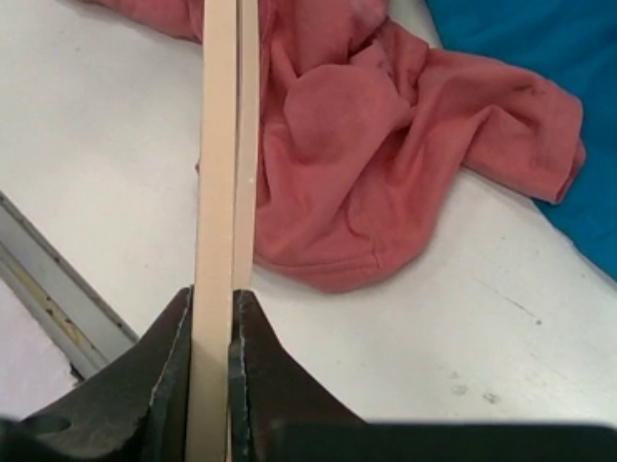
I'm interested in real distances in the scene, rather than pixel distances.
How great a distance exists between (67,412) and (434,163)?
336 millimetres

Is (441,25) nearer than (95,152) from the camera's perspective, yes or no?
Yes

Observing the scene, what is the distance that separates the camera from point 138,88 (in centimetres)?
51.7

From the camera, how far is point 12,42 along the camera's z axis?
0.592m

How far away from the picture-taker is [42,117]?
0.533 meters

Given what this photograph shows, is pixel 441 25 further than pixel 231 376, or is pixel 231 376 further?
pixel 441 25

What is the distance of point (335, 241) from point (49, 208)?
237mm

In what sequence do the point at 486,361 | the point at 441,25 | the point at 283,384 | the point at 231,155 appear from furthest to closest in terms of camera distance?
the point at 441,25 > the point at 486,361 > the point at 231,155 > the point at 283,384

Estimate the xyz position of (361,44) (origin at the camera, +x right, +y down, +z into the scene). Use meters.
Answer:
(0.033, -0.119, 0.418)

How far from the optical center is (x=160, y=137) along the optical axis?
48.6cm

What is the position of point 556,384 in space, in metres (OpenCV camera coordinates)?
(0.123, 0.077, 0.338)

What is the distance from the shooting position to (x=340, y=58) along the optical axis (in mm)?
411

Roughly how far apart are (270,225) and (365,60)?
0.120 metres

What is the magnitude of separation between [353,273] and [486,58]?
0.156m

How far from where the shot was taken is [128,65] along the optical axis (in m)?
0.533

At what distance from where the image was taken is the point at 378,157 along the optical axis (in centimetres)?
39.5

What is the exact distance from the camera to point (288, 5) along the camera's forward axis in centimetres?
41.7
